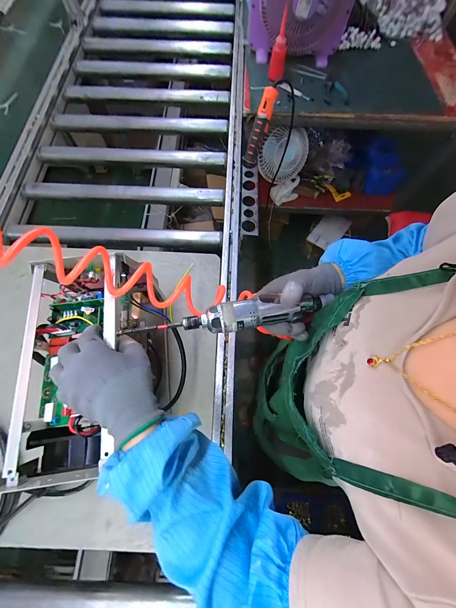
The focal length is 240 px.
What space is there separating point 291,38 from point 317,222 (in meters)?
0.758

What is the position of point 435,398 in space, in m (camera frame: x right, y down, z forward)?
(0.143, 0.065, 0.168)

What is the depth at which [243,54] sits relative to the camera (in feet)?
3.124

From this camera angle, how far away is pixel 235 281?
0.603m

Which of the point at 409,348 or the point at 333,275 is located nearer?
the point at 409,348

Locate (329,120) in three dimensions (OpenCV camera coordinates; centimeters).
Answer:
(33.7, -61.0, 81.3)

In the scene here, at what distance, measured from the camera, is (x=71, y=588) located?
1.413 feet

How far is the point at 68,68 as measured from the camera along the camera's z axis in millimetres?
944

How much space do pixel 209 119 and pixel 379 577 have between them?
103.7cm

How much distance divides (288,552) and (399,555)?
8.8 centimetres

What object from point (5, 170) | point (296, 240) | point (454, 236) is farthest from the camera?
point (296, 240)

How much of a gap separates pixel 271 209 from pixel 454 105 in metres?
0.689

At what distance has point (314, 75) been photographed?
0.848 m

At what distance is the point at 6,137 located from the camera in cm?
75.8

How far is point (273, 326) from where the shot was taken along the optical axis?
0.337 m

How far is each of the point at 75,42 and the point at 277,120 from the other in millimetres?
939

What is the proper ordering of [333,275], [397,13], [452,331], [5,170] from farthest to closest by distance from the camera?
[397,13], [5,170], [333,275], [452,331]

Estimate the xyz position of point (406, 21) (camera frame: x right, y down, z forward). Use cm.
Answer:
(66.0, -104.6, 90.3)

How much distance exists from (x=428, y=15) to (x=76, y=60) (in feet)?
4.288

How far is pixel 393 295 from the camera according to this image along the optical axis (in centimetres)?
24.0

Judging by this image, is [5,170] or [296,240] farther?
[296,240]

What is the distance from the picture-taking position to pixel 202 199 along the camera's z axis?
727mm

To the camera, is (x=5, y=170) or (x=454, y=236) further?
(x=5, y=170)
